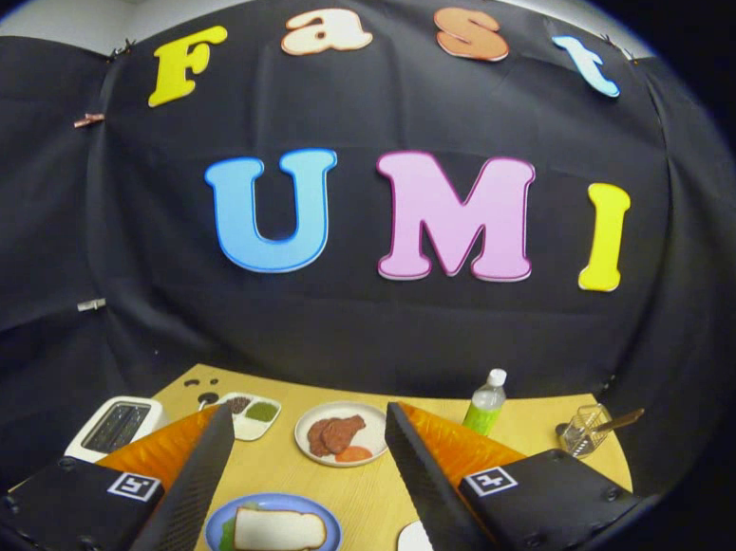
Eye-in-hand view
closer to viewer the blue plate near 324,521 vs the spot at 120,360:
the blue plate near 324,521
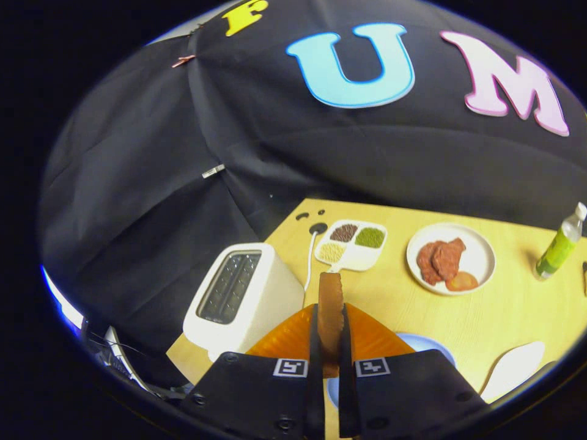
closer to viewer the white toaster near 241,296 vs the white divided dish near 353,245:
the white toaster
